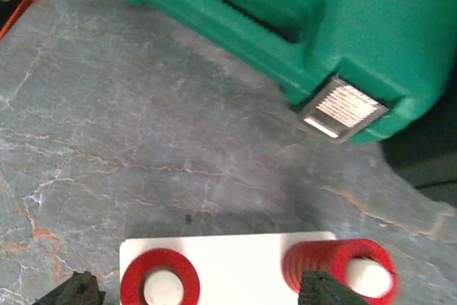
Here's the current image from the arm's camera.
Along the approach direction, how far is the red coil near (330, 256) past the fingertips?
4.1 centimeters
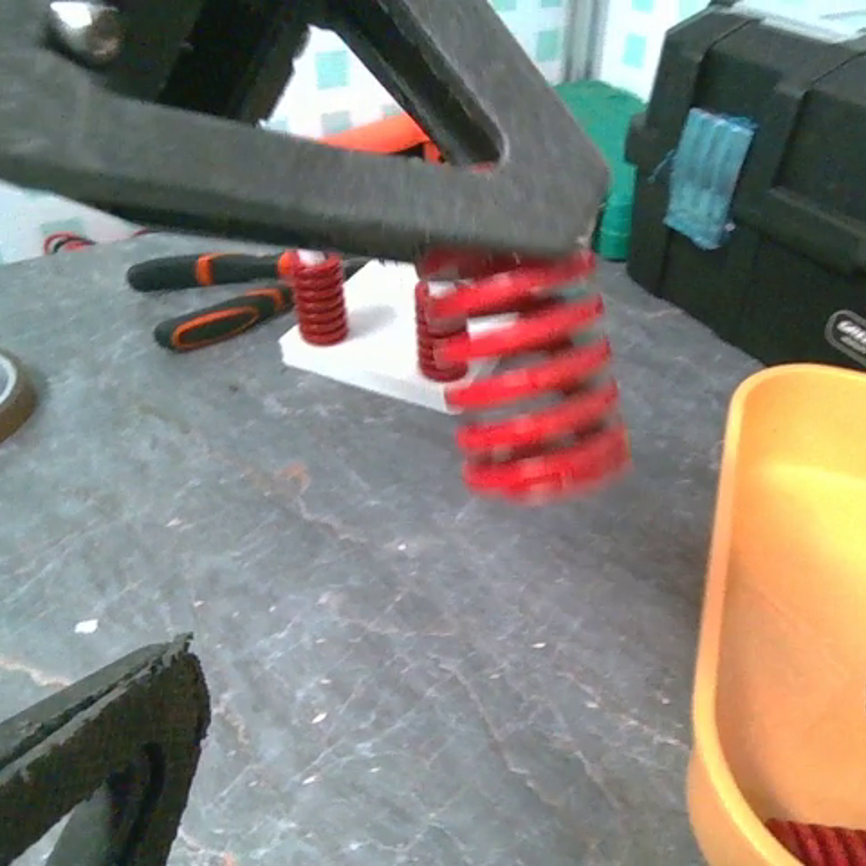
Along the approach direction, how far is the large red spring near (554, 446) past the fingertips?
2.0 centimeters
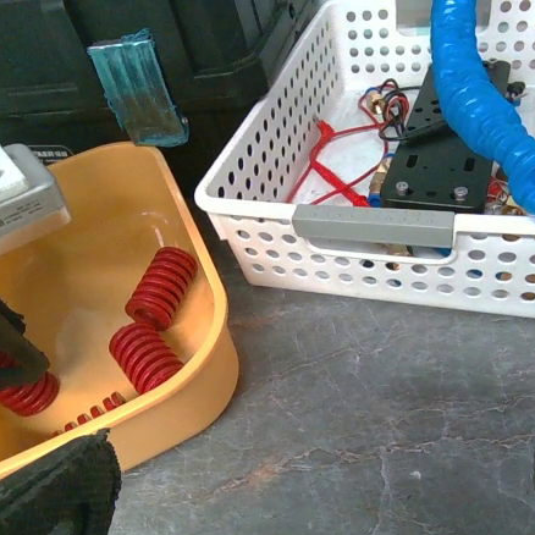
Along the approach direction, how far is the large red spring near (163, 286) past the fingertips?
20.3 centimeters
